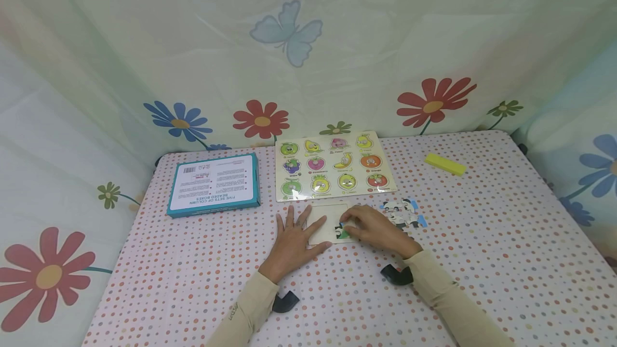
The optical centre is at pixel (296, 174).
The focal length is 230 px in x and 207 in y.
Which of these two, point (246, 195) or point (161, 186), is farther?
point (161, 186)

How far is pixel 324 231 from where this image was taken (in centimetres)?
52.2

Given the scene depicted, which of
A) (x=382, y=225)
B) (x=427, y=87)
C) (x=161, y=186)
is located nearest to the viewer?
(x=382, y=225)

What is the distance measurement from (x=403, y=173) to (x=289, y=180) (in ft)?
0.955

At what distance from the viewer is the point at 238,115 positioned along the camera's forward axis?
1.906ft

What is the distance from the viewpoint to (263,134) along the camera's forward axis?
0.659 metres

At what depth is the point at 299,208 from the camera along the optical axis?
55.9 centimetres

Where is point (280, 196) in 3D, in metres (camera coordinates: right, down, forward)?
(-0.040, 0.062, 0.586)

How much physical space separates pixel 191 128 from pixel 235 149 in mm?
143

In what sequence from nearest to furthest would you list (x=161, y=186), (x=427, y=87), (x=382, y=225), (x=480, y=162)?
(x=382, y=225), (x=427, y=87), (x=480, y=162), (x=161, y=186)

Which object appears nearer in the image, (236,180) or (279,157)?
(236,180)

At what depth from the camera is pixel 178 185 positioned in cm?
60.2

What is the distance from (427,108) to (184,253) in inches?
27.28

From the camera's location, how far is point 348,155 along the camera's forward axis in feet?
2.066

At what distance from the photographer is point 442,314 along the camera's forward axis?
0.375 meters

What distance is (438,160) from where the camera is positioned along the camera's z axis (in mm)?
597

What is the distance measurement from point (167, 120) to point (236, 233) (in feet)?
1.190

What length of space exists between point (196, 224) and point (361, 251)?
399 millimetres

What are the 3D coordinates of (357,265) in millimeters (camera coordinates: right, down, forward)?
(126, 208, 469)

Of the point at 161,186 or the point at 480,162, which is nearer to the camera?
the point at 480,162

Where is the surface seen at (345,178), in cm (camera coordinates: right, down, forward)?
(12.5, 1.2, 58.6)

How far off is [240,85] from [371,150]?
15.06 inches

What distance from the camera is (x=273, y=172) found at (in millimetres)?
634
